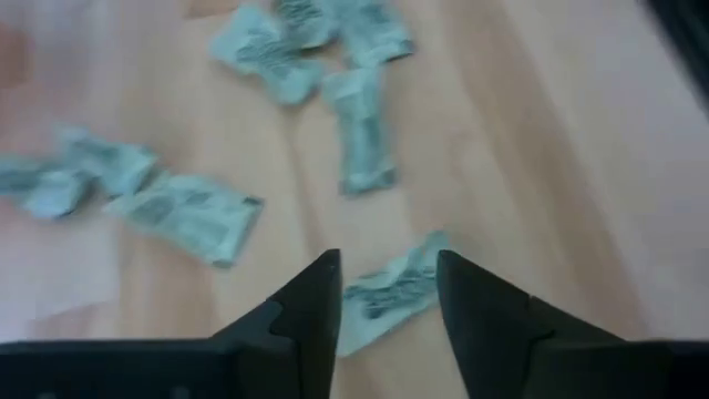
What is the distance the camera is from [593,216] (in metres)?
0.15

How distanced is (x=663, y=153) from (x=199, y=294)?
208 millimetres

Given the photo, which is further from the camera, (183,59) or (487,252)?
(183,59)

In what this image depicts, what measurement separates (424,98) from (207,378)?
15.7 cm

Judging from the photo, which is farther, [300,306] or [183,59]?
[183,59]

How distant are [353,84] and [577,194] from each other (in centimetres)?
11.0

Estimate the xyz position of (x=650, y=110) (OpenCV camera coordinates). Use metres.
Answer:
(0.131, -0.041, 0.159)

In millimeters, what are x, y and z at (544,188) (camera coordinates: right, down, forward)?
(80, -6, 153)

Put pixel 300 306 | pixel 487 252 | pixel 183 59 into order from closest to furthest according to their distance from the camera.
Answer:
pixel 300 306 < pixel 487 252 < pixel 183 59

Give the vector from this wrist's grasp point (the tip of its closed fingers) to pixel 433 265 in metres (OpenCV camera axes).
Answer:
(0.021, 0.007, 0.038)

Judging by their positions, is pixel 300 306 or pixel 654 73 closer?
pixel 300 306

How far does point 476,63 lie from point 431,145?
1.92 inches

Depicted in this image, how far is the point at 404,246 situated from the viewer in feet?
0.50

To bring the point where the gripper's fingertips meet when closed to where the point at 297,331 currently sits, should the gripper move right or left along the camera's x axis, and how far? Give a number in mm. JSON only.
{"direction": "left", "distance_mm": 20}

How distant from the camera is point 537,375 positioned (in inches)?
2.24

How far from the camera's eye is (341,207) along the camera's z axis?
158mm

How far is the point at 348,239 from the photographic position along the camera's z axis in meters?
0.15

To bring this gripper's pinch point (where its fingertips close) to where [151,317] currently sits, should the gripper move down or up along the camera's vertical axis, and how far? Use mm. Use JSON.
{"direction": "down", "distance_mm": 30}

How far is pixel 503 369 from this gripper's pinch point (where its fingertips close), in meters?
0.05

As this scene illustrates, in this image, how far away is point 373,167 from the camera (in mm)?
157

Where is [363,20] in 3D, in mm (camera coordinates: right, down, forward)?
(3, -91, 179)

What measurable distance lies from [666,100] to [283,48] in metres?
0.18

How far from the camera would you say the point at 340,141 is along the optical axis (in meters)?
0.17

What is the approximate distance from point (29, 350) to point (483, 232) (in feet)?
0.47

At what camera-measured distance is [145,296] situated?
0.15 m

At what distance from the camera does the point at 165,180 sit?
0.541ft

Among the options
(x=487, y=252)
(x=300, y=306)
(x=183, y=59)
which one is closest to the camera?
(x=300, y=306)
